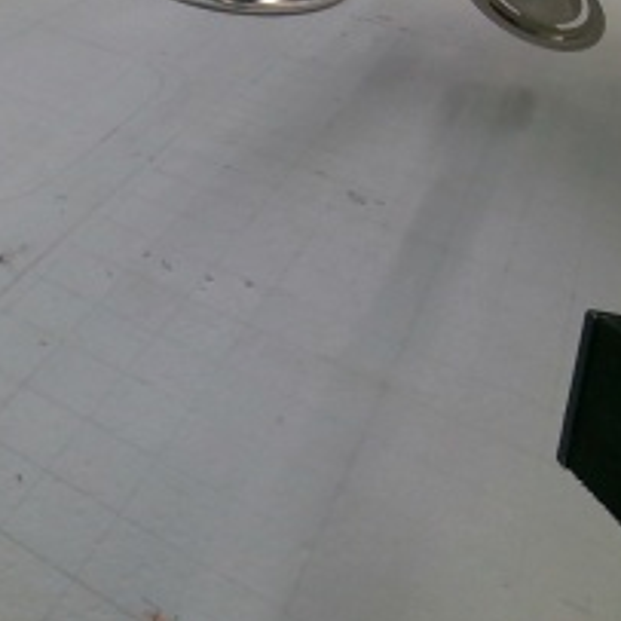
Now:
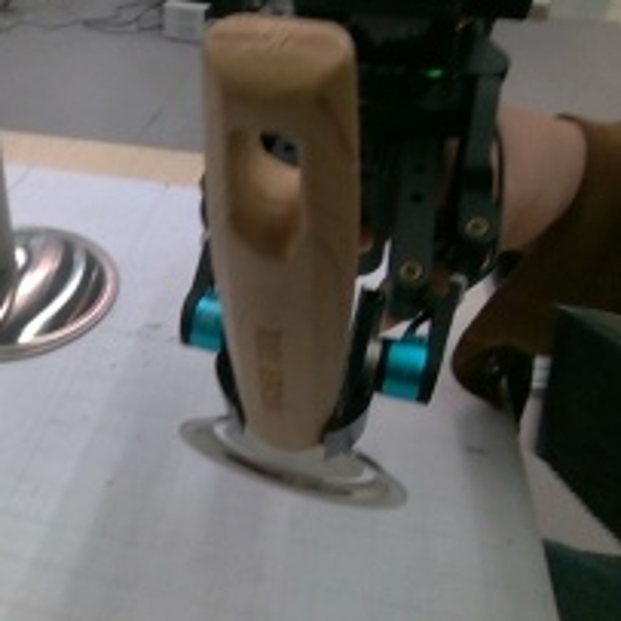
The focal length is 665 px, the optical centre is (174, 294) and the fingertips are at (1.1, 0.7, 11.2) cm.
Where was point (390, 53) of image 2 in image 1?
out of view
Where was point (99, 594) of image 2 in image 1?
[322, 156]
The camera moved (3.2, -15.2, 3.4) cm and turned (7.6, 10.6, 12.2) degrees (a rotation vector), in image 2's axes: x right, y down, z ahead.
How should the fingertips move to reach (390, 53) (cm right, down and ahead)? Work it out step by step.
Match in image 1: out of view, so can't triangulate
Depth ≈ 19.3 cm
Right of the camera = (x - centre x) × depth / focal length = (390 - 174) × 19.3 / 665 = 6.3 cm
Down from the camera = (y - centre y) × depth / focal length = (53 - 294) × 19.3 / 665 = -7.0 cm
Offset = (right, down, depth) - fingertips = (6.3, -7.0, 19.3) - (1.1, 0.7, 11.2) = (5.2, -7.7, 8.1) cm
Would the fingertips close on that exact spot? no
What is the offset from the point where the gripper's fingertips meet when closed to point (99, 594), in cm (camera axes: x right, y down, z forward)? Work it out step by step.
Match in image 1: (322, 156)
Lens distortion: small
Without the rotation = (322, 156) rotated by (-7.6, -10.6, -12.2) degrees = (174, 233)
Disparity in y = 233 - 594 = -361 px
Pixels from centre = 233 - 294 = -61 px
Depth = (focal length × move down - pixels from centre × move ahead) / disparity = (665 × (-15.2) - (-61) × 3.4) / (-361) = (-10108 - (-207.4)) / (-361) = -9900.6 / (-361) = 27.4 cm
Right of the camera = (x - centre x) × depth / focal length = (99 - 174) × 27.4 / 665 = -3.1 cm
Down from the camera = (y - centre y) × depth / focal length = (594 - 294) × 27.4 / 665 = 12.4 cm
Offset = (right, down, depth) - fingertips = (-3.1, 12.4, 27.4) - (1.1, 0.7, 11.2) = (-4.2, 11.7, 16.2) cm
Would the fingertips close on that exact spot? no
